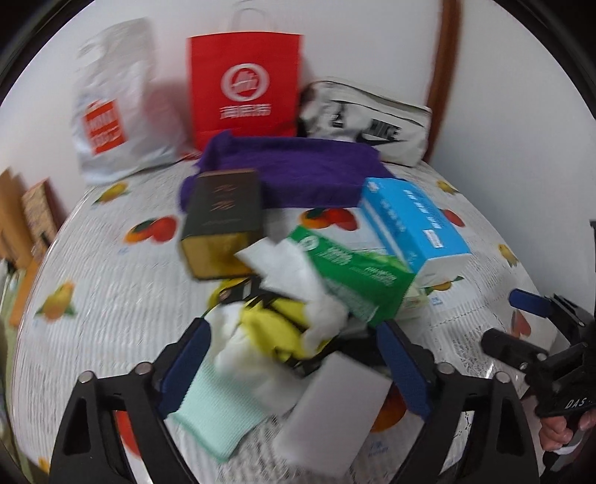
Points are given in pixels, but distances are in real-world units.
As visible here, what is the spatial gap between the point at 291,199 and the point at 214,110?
286 millimetres

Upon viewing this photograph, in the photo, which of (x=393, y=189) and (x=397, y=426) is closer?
(x=397, y=426)

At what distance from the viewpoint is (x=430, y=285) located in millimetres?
243

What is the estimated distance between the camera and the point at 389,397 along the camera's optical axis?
157 millimetres

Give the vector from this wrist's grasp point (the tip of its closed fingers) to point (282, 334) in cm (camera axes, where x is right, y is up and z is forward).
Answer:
(-0.8, -1.9, 2.6)

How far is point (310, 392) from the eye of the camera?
5.02 inches

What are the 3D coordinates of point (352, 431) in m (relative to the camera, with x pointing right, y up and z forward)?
(0.037, -0.110, 0.112)

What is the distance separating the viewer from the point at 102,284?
200 millimetres

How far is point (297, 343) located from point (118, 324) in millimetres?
180

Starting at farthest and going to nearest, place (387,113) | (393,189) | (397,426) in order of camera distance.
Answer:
(387,113)
(393,189)
(397,426)

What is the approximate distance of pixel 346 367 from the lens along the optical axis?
0.14 meters

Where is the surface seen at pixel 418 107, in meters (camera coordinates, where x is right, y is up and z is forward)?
(0.320, 0.391, 0.430)

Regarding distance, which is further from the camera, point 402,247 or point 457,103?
point 457,103

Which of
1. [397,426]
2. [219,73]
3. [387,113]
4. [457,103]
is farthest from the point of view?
[457,103]

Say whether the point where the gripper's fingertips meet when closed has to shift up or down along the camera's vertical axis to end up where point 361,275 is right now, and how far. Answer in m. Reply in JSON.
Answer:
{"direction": "up", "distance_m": 0.021}

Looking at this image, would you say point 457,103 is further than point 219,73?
Yes

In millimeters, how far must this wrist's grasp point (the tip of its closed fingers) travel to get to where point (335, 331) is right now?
44

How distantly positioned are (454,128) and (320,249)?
732mm

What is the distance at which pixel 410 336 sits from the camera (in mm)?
196

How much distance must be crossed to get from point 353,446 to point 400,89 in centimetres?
83.3

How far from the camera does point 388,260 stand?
0.722 feet

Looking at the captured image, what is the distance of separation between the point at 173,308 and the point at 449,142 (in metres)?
0.86

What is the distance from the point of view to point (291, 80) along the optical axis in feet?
1.22

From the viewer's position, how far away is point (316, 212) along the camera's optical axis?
0.32m

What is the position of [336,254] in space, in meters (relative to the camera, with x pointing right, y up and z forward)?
(0.038, 0.004, 0.203)

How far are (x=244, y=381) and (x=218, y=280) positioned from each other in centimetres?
11.3

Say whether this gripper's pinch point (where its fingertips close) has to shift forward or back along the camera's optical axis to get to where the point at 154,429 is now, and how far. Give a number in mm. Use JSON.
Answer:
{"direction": "back", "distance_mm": 92}
